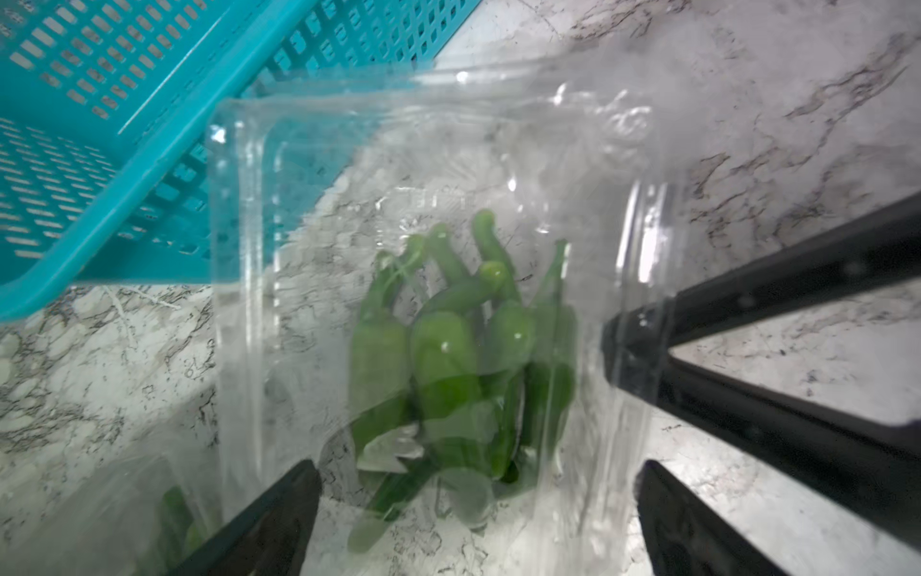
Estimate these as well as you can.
1. What left/right and up/down correction puts the teal basket at pixel (116, 73) dead ahead of the jaws (inches)? Return JSON. Count left and up as positive.
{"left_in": 10.9, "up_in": 4.6}
2. How far ahead along the tool axis is the teal basket at pixel (116, 73) from the TCP (inches)? Return JSON.
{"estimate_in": 9.3}
